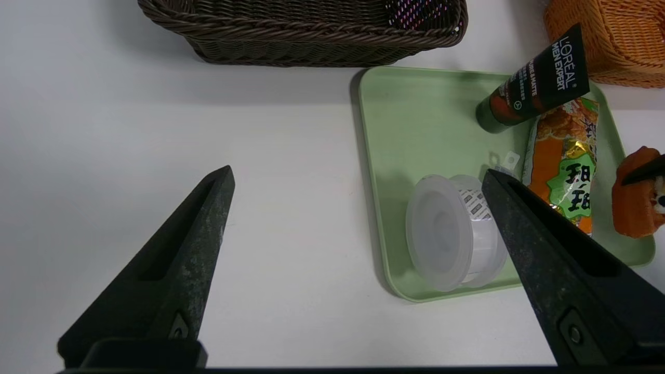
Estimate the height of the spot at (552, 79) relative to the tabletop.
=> Its height is 4.1 inches.
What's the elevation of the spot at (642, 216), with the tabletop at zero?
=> Its height is 2.2 inches.
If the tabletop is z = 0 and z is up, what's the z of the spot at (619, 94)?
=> Its height is 0.0 inches.
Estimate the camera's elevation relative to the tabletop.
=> It's 13.0 inches up.
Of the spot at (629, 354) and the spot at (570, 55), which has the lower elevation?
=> It's the spot at (570, 55).
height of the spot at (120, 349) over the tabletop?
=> It's 10.3 inches up.
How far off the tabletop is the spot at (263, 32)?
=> It's 3.9 inches up.
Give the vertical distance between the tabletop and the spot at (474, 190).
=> It's 3.6 inches up.
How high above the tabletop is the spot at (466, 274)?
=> It's 3.6 inches up.
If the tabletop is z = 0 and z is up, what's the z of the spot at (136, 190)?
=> Its height is 0.0 inches.
